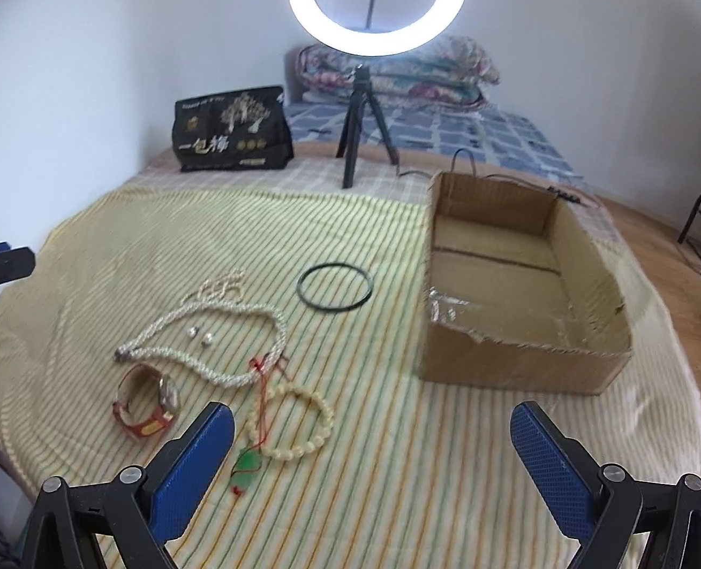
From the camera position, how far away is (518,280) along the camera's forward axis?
0.311 metres

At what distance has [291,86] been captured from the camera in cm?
113.3

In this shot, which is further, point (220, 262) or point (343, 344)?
point (220, 262)

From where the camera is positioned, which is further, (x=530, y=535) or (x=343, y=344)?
(x=343, y=344)

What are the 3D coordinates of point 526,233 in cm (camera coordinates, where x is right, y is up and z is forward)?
(22.6, 7.0, 38.0)

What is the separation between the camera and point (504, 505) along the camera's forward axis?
0.156 meters

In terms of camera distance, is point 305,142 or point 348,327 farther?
point 305,142

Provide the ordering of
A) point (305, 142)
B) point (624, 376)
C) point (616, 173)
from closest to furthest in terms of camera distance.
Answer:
1. point (624, 376)
2. point (305, 142)
3. point (616, 173)

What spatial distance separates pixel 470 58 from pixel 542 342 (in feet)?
3.489

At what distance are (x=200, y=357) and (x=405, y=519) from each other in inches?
7.78

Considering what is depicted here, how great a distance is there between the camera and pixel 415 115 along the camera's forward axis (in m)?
1.008

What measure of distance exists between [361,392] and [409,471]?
0.221 ft

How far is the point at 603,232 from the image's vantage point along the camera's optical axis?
16.34 inches

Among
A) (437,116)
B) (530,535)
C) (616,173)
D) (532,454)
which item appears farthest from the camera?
(616,173)

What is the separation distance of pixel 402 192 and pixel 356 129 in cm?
12.5

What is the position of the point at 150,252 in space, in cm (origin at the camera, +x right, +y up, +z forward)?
(-25.2, 4.5, 36.0)

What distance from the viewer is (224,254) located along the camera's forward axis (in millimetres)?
354

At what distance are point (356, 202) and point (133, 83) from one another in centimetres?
58.1

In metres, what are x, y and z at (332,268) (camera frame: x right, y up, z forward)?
(-0.018, 0.017, 0.333)

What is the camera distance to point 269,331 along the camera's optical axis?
0.269m

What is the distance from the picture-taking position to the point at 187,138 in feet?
1.741

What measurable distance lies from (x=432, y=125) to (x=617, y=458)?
3.197 ft

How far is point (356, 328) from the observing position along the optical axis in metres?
0.271
